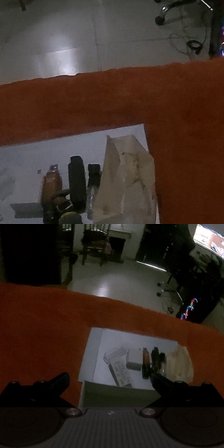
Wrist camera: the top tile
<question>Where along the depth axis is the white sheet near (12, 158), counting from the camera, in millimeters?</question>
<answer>540 millimeters</answer>
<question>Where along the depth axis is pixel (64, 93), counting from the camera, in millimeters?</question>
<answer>656 millimeters</answer>
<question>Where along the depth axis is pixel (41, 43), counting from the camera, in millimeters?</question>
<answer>1706 millimeters</answer>
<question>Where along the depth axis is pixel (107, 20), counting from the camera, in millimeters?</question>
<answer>1805 millimeters</answer>
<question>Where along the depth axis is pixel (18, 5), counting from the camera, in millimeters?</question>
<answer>2206 millimeters</answer>
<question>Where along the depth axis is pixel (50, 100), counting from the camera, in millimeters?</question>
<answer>644 millimeters</answer>
